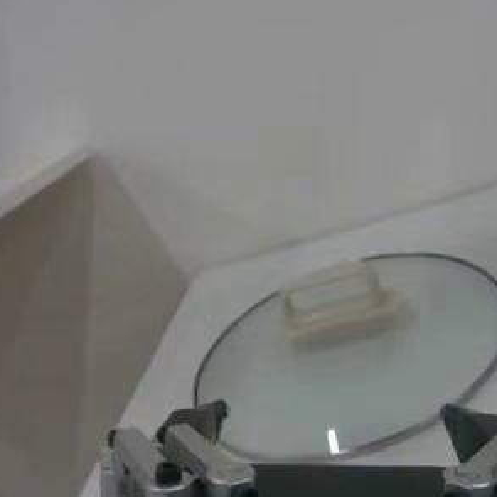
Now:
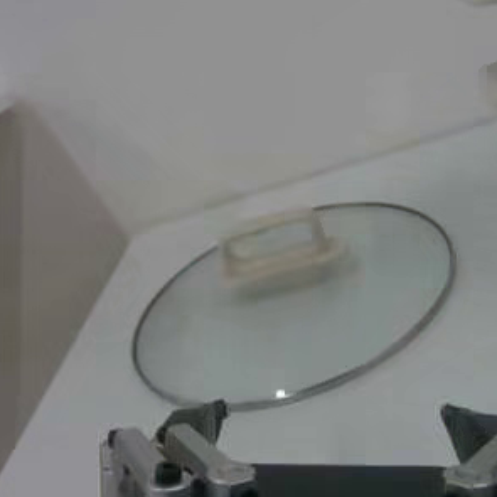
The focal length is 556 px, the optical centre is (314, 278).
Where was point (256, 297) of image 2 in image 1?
[314, 347]
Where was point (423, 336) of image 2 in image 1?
[481, 395]
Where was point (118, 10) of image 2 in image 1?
[188, 71]
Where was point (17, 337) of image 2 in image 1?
[82, 373]
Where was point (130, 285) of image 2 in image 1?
[191, 329]
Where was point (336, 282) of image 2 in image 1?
[392, 335]
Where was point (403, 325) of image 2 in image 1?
[460, 384]
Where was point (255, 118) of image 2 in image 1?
[313, 169]
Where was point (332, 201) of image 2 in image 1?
[388, 250]
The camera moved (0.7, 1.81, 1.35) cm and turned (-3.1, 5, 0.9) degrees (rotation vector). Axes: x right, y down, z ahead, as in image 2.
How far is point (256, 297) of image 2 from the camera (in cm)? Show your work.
Match in image 1: (314, 347)
Lens distortion: small
Without the rotation = (314, 347) rotated by (3.1, -5, -0.9) degrees = (266, 317)
Parallax in y = 317 − 297 = 20 px
Pixels from centre = 317 − 278 = 39 px
Depth = (focal length × move down − pixels from centre × move ahead) / parallax = (556 × 1.81 − 39 × 1.35) / 20 = (1006.36 − 52.65) / 20 = 953.71 / 20 = 47.7 cm
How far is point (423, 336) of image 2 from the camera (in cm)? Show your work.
Match in image 1: (481, 395)
Lens distortion: small
Without the rotation = (481, 395) rotated by (3.1, -5, -0.9) degrees = (430, 360)
Parallax in y = 360 − 336 = 24 px
Pixels from centre = 360 − 278 = 82 px
Depth = (focal length × move down − pixels from centre × move ahead) / parallax = (556 × 1.81 − 82 × 1.35) / 24 = (1006.36 − 110.7) / 24 = 895.66 / 24 = 37.3 cm
